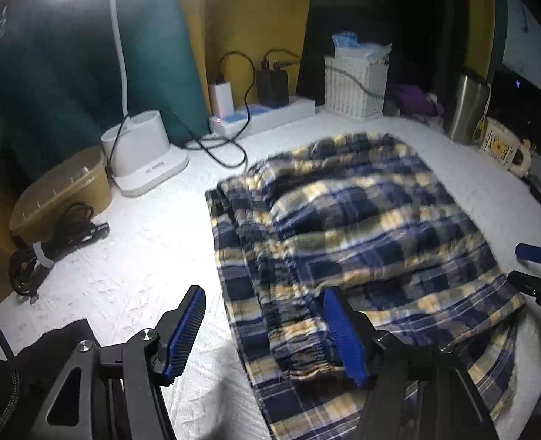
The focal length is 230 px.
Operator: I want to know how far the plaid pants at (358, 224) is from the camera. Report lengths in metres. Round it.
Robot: 0.15 metres
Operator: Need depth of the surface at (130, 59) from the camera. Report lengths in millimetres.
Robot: 183 millimetres
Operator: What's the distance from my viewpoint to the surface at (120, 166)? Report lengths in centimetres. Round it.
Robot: 25 centimetres
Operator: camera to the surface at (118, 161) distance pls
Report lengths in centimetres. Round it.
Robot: 25 centimetres
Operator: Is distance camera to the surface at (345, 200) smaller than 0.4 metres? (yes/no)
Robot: yes
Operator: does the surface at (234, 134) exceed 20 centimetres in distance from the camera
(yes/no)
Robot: yes
